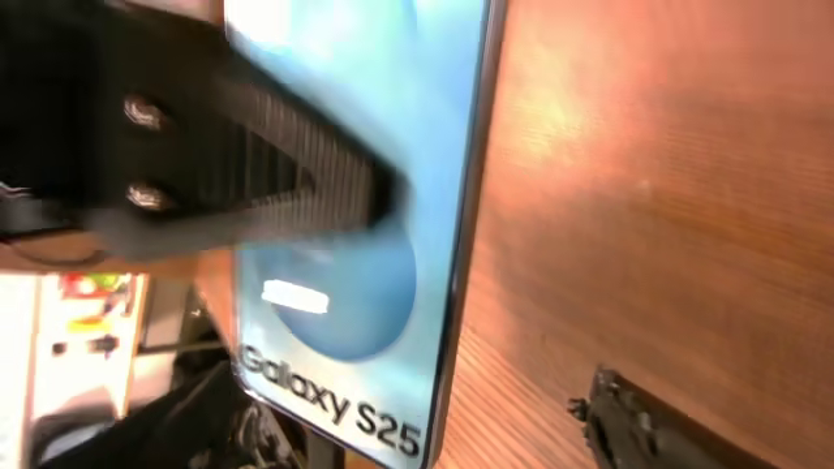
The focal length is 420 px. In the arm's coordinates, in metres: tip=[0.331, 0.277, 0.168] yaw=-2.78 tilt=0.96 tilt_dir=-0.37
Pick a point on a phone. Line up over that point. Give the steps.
Phone: pixel (348, 297)
Spot straight below the gripper: (416, 387)
Error right in the image ≈ -0.013 m
Error up in the image ≈ 0.020 m
Image right, in the arm's axes = (cos(yaw), sin(yaw)) = (cos(-2.78), sin(-2.78)) = (-0.935, -0.354)
Image up, in the arm's axes = (-sin(yaw), cos(yaw)) = (0.354, -0.935)
Move = error right · image right + error up · image up = -0.013 · (-0.935, -0.354) + 0.020 · (0.354, -0.935) = (0.019, -0.014) m
Goal = tip + move = (0.331, 0.277) + (0.019, -0.014) = (0.350, 0.263) m
Distance to move = √(0.019² + (-0.014)²) = 0.024 m
Lined up before the move (within 0.02 m)? 0.024 ≥ 0.02, so no
